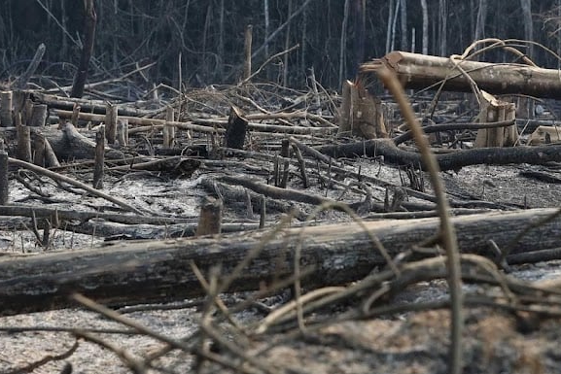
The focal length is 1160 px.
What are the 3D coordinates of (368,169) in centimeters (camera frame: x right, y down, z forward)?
(68, -14, 901)

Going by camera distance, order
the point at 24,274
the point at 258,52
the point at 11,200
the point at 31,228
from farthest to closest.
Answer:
the point at 258,52 → the point at 11,200 → the point at 31,228 → the point at 24,274

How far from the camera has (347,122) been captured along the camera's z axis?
10.2 metres

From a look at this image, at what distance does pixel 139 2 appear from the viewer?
29.3 metres

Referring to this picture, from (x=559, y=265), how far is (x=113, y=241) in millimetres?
2474

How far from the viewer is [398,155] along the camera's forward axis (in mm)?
8828

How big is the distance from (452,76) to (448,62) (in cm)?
34

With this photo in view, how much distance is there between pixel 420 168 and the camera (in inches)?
328

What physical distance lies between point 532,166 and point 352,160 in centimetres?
155

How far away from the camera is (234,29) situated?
93.6 ft

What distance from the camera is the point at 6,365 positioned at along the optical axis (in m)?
4.13

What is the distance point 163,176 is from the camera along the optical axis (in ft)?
28.8

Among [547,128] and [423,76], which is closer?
[423,76]

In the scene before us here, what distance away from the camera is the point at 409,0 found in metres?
28.8

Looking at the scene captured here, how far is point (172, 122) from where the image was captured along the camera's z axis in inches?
381

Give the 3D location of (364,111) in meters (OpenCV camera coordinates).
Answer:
(0.73, -0.66, 10.11)

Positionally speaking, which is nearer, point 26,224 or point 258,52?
point 26,224

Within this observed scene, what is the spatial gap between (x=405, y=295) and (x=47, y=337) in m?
1.42

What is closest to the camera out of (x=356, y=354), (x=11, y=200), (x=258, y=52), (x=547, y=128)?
(x=356, y=354)

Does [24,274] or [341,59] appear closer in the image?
[24,274]

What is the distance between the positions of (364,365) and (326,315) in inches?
71.6

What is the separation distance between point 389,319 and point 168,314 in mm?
2013

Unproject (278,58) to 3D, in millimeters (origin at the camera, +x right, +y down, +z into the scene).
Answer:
(-46, -2963, 26764)
